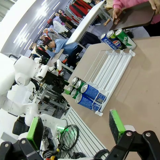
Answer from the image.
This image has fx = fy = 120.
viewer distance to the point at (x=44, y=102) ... 3.04 m.
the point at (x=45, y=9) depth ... 4.58 m.
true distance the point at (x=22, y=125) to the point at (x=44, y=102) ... 0.86 m.
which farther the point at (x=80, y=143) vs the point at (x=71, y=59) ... The point at (x=71, y=59).
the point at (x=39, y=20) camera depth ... 4.65 m.
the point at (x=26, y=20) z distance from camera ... 4.19 m.
